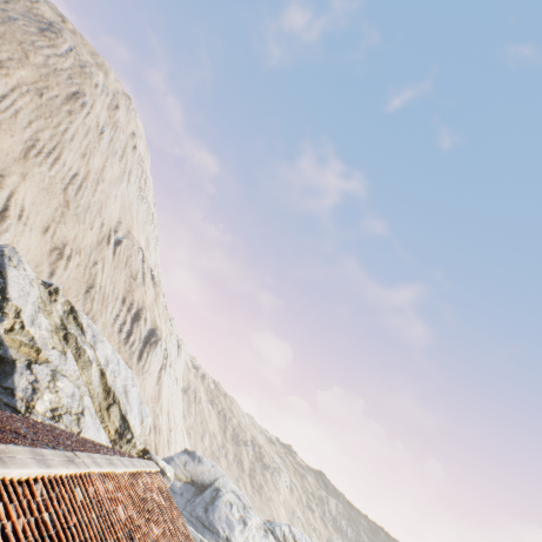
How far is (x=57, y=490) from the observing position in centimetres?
441

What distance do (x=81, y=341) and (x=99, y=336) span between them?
1.76 metres

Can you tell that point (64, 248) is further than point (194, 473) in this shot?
Yes

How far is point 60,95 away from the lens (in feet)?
168

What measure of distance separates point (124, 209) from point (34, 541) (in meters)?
63.7

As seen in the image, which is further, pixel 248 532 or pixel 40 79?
pixel 40 79

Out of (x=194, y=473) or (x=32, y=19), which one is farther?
(x=32, y=19)

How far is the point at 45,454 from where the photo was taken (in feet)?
15.6

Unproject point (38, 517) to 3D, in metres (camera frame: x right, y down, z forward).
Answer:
(-2.53, 2.67, 3.67)

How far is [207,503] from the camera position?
815 inches

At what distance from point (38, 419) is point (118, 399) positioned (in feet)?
20.1

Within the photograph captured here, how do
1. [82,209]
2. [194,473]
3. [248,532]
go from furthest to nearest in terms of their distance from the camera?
1. [82,209]
2. [194,473]
3. [248,532]

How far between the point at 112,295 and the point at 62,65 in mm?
36552

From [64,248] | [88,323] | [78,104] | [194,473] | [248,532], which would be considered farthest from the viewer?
[78,104]

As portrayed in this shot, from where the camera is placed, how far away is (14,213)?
33478 mm

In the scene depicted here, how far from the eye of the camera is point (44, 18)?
60992mm

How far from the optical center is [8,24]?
49509mm

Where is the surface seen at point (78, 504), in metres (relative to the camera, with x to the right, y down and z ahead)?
(-2.71, 3.27, 4.79)

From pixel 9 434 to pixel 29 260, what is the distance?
3392 centimetres

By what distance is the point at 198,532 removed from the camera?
18320 millimetres

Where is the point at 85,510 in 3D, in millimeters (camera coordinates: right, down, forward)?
(-2678, 3437, 4912)

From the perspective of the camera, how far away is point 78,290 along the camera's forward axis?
3894cm

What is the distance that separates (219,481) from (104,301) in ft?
86.2
